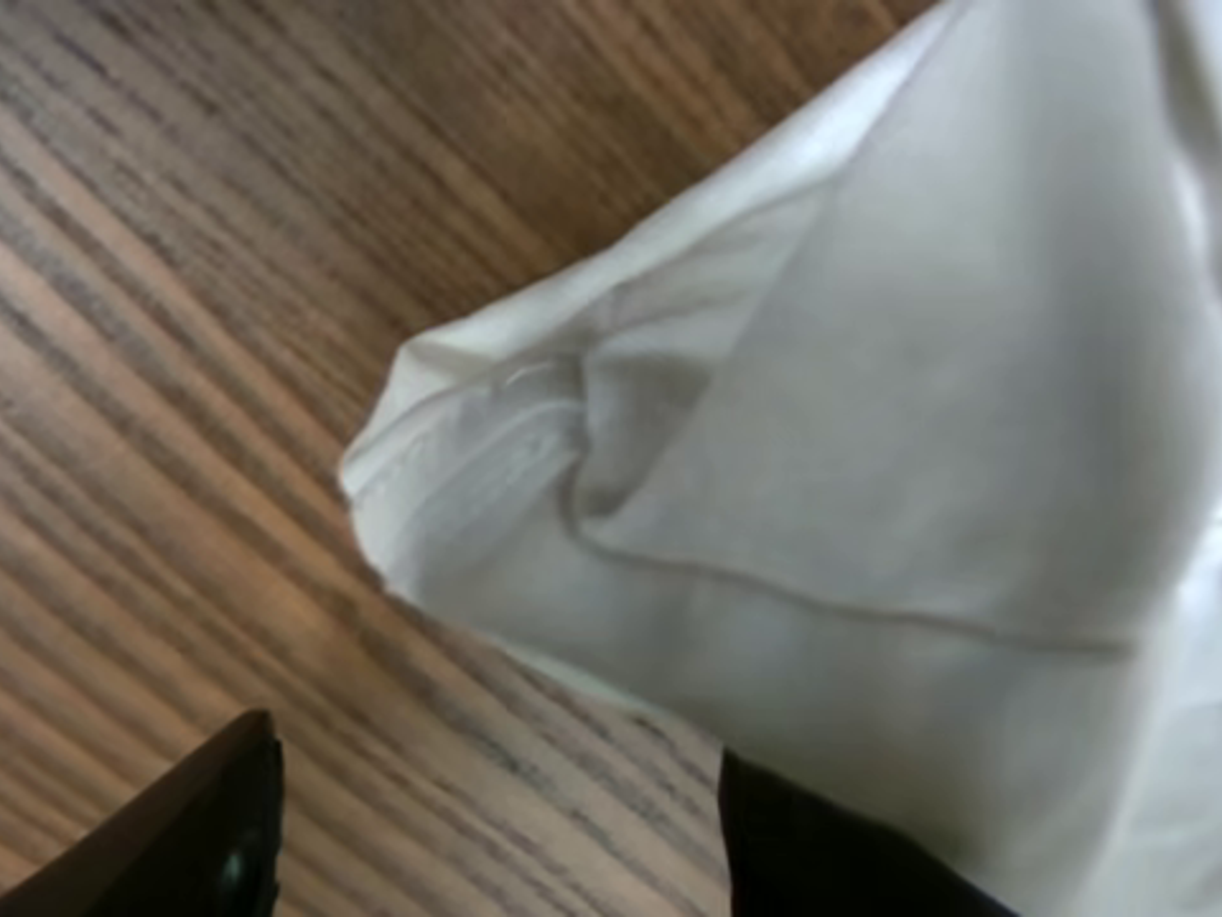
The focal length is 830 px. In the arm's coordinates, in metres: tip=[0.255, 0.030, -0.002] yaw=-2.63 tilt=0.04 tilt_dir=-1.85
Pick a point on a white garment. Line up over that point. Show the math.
White garment: at (854, 472)
Where the gripper would land: (498, 687)
Offset right in the picture ≈ 0.040 m
Offset up in the picture ≈ 0.032 m
Picture right, in the arm's axes = (cos(yaw), sin(yaw)) = (cos(-2.63), sin(-2.63)) = (-0.872, -0.490)
Picture up, in the arm's axes = (-sin(yaw), cos(yaw)) = (0.490, -0.872)
Move = offset right × picture right + offset up × picture up = 0.040 × (-0.872, -0.490) + 0.032 × (0.490, -0.872) = (-0.019, -0.048) m
Target = tip + move = (0.255, 0.030) + (-0.019, -0.048) = (0.236, -0.018) m
Distance to move = √((-0.019)² + (-0.048)²) = 0.052 m
Lined up before moving (within 0.02 m)? 0.052 ≥ 0.02, so no
